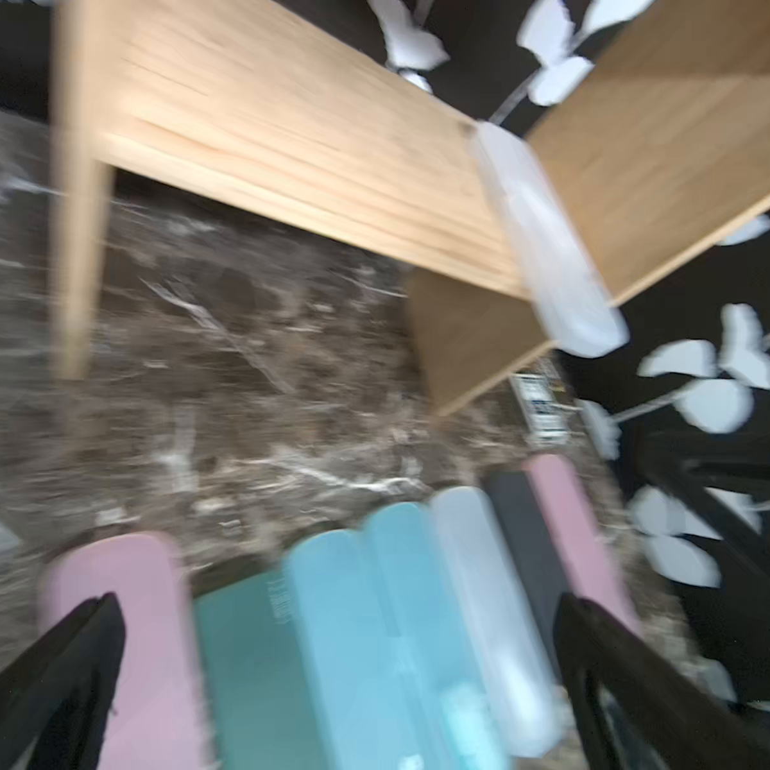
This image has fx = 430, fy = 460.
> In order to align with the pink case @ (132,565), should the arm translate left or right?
Left.
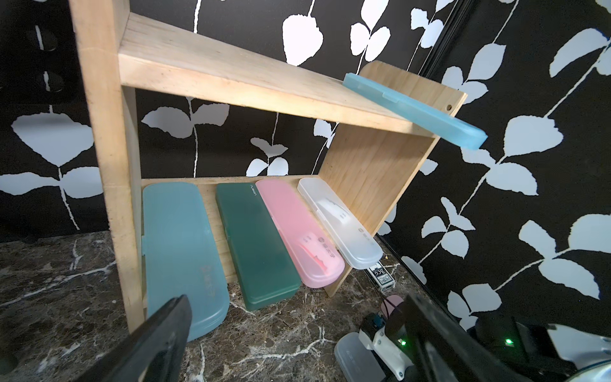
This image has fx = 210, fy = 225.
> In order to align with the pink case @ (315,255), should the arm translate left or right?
Right.
